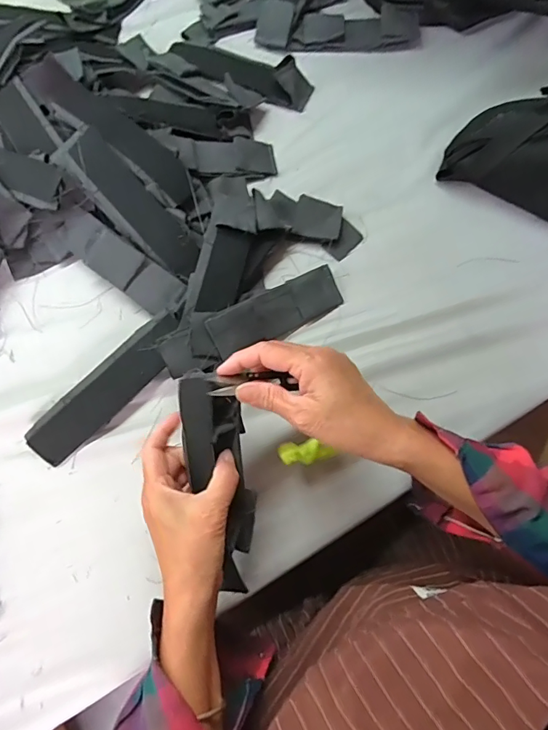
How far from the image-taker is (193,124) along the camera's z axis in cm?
53.7

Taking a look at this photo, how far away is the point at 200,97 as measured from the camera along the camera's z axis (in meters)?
0.55

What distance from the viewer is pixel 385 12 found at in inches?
23.29

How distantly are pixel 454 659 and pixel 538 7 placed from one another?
66.4cm

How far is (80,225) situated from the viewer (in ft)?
1.60

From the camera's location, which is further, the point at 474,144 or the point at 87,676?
the point at 474,144

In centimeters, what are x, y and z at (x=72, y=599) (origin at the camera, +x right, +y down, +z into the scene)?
(-18.2, 21.3, 41.1)

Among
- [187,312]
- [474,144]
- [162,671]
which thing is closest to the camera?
[162,671]

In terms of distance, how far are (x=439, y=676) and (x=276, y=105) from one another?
23.78 inches

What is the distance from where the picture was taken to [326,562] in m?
0.50

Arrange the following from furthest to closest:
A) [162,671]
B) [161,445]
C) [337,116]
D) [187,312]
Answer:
[337,116], [187,312], [161,445], [162,671]

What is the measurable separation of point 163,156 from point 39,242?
0.17 metres

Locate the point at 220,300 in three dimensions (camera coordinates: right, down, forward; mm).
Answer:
(-54, -65, 456)

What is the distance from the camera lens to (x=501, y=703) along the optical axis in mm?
191

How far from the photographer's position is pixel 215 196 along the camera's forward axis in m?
0.50

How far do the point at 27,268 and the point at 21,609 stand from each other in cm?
34.8

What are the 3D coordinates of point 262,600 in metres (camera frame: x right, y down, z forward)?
(-0.012, 0.240, 0.463)

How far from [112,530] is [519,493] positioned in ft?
1.15

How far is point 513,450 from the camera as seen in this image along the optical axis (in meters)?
0.34

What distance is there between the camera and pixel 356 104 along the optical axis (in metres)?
0.56

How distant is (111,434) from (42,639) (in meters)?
0.19

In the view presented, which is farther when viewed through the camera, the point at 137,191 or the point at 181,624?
the point at 137,191

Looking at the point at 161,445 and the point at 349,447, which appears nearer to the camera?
the point at 349,447
